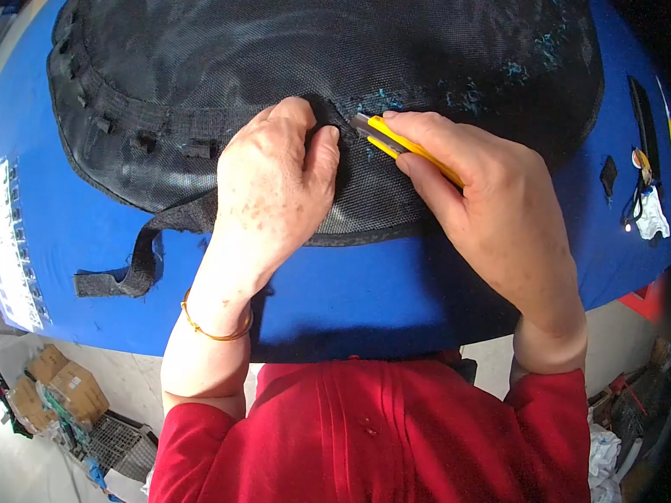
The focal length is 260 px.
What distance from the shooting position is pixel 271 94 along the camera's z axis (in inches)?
7.79

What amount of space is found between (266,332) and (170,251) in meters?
0.141

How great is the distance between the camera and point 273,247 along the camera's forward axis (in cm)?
15.3

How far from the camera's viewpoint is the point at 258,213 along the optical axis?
147 millimetres

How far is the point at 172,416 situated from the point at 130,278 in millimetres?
157

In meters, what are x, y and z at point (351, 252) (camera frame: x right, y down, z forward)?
(0.015, 0.001, 0.239)

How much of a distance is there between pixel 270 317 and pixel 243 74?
0.247m

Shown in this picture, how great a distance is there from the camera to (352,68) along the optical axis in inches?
7.27

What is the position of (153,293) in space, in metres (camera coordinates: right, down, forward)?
(-0.226, 0.052, 0.270)

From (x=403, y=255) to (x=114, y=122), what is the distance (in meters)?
0.357

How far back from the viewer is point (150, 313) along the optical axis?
28.3 centimetres

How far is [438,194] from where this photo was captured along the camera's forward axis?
15.3cm

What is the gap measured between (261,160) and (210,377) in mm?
207

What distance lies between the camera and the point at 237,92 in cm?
19.6

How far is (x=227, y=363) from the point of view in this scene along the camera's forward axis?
22.0 centimetres

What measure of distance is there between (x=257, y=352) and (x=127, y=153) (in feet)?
0.914

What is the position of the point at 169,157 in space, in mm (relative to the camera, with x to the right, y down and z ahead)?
(-161, -98, 212)

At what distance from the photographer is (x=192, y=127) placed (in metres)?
0.205
